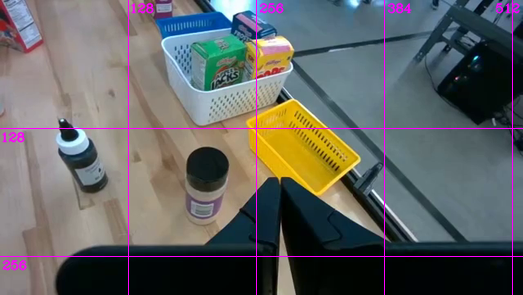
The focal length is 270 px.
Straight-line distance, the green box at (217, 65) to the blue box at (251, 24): 0.109 meters.
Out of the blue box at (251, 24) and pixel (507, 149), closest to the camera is the blue box at (251, 24).
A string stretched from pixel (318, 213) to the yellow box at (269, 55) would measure 0.379 meters.
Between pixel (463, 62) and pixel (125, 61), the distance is 2.461 meters.
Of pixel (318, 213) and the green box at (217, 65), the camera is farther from the green box at (217, 65).
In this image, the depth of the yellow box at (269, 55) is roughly 0.416 meters.
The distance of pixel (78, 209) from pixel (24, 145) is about 0.134 meters.
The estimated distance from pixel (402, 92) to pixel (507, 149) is 0.853 meters.
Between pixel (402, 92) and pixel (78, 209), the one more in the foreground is pixel (78, 209).
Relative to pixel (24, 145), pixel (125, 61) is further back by 0.147 meters.
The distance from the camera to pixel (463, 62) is 2.051 meters.
